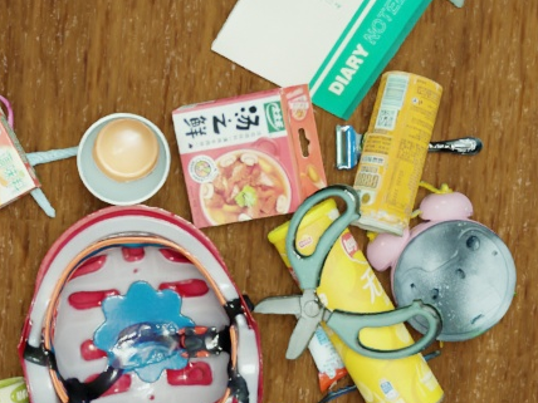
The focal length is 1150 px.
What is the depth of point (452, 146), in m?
1.094
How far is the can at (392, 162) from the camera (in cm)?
106.2
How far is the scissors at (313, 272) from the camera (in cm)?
102.8
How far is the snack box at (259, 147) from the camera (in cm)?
107.3
